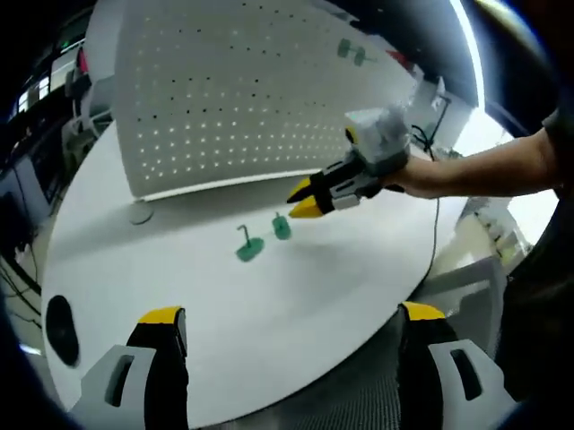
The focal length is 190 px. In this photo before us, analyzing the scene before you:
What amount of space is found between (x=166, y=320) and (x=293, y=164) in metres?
0.40

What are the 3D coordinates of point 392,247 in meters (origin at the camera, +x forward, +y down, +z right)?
(0.354, 0.060, 0.214)

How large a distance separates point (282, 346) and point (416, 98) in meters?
5.84

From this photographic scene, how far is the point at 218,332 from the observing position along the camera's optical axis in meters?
0.18

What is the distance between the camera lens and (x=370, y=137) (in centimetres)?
17.5

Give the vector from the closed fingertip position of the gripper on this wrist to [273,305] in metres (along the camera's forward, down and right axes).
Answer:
(0.097, 0.059, -0.017)

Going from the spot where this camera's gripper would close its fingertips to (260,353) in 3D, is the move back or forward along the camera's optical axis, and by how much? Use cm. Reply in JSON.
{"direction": "forward", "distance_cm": 5.0}

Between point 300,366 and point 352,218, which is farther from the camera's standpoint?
point 352,218

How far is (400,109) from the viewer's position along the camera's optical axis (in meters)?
0.15

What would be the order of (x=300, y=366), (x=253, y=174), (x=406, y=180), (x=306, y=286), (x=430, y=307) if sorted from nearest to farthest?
(x=430, y=307) < (x=300, y=366) < (x=406, y=180) < (x=306, y=286) < (x=253, y=174)

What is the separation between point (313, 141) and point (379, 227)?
9.55 inches

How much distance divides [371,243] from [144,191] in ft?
1.43

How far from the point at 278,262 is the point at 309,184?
0.399 feet

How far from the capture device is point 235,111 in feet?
0.86

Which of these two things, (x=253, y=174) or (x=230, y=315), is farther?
(x=253, y=174)

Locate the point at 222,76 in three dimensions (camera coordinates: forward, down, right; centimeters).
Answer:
(20.6, -20.6, -9.7)

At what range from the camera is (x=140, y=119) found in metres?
0.18

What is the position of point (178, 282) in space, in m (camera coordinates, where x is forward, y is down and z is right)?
(0.205, 0.082, -0.144)

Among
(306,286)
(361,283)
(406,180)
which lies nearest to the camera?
(406,180)

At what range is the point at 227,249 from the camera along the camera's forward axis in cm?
26.2

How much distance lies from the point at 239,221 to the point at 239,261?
0.07 m

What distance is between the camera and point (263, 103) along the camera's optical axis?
27.5 cm

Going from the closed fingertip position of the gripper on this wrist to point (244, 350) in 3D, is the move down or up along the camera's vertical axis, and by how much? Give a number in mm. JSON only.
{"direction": "down", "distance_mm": 97}

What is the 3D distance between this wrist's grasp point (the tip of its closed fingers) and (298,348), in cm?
12.2

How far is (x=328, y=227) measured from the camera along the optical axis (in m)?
0.35

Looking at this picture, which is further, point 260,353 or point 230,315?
point 230,315

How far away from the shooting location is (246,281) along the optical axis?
9.28 inches
